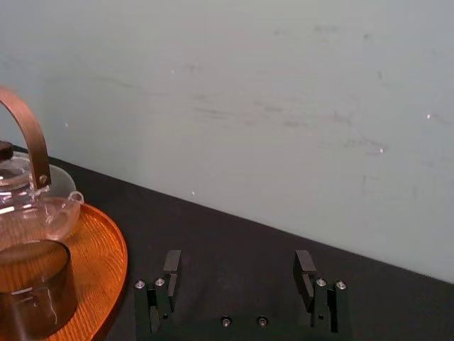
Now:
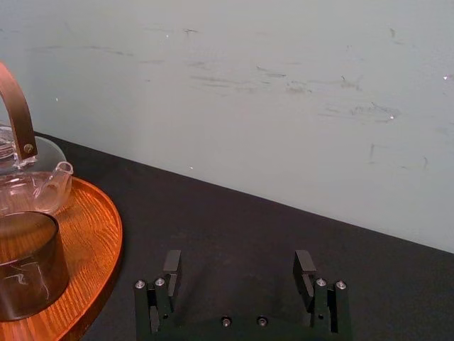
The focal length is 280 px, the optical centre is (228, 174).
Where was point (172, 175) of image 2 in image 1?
[174, 200]
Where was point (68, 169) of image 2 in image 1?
[79, 199]
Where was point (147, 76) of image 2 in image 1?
[152, 106]
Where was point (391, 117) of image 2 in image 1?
[381, 150]
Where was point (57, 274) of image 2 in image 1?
[67, 300]
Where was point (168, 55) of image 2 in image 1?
[173, 88]
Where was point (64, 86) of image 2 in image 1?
[73, 113]
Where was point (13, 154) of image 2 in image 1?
[29, 183]
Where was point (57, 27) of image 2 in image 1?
[70, 60]
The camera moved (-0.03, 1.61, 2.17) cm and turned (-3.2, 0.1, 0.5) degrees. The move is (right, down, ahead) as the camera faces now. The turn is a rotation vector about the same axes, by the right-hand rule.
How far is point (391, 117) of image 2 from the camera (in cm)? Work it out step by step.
Same point in image 1: (381, 150)
Lens distortion: small
Without the rotation = (381, 150) rotated by (3.2, -0.1, -0.5) degrees = (381, 133)
Shift in y = 133 - 117 = 16 px
Pixels from centre = 133 - 174 = -41 px
Depth = (focal length * move down - pixels from centre * move ahead) / shift = (280 * 1.61 - (-41) * 2.17) / 16 = (450.8 - (-88.97)) / 16 = 539.77 / 16 = 33.7 cm
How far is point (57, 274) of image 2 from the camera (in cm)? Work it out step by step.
Same point in image 1: (67, 300)
Lens distortion: small
Without the rotation = (67, 300) rotated by (3.2, -0.1, -0.5) degrees = (71, 283)
Shift in x = 71 - 57 = 14 px
Pixels from centre = 71 - 228 = -157 px
Depth = (focal length * move right - pixels from centre * move ahead) / shift = (280 * (-0.03) - (-157) * 2.17) / 14 = (-8.4 - (-340.69)) / 14 = 332.29 / 14 = 23.7 cm
